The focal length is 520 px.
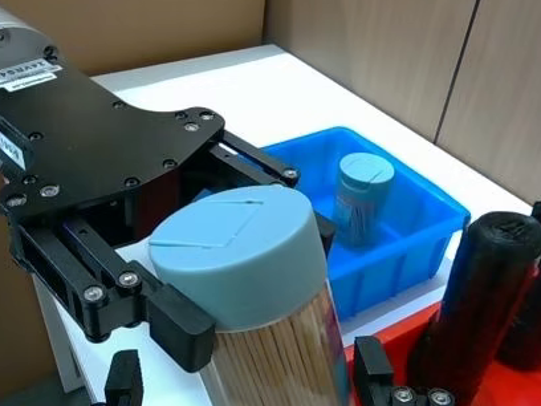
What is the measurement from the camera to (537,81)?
0.551 metres

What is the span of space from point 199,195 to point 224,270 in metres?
0.074

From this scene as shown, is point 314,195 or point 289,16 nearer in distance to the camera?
point 314,195

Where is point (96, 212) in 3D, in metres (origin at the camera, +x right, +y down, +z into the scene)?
(-0.055, 0.003, 0.161)

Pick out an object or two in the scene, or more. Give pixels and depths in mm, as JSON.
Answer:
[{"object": "lid", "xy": [235, 256], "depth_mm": 132}]

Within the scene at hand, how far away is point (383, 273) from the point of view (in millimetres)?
433

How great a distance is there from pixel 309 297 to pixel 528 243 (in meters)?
0.187

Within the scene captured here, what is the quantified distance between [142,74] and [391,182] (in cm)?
47.2

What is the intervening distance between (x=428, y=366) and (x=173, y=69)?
617 mm

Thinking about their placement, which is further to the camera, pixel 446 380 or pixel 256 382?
pixel 446 380

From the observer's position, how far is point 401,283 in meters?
0.460

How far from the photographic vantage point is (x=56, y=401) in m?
1.025

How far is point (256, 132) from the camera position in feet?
2.225

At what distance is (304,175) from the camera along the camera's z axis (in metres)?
0.552

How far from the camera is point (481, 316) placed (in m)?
0.305

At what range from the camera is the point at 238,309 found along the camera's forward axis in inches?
5.31

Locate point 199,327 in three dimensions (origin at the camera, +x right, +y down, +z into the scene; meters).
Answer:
(-0.018, 0.031, 0.131)

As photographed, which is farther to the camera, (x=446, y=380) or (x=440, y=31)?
(x=440, y=31)
